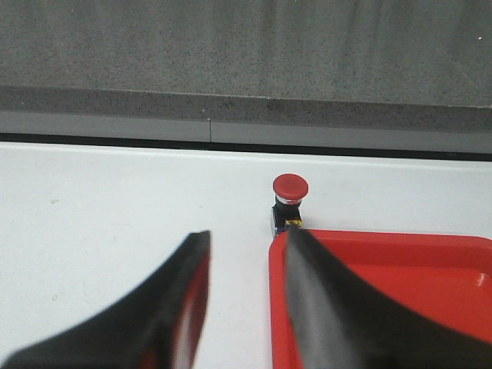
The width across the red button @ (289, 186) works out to 4 cm.
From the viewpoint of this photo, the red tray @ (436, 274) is 41 cm away.
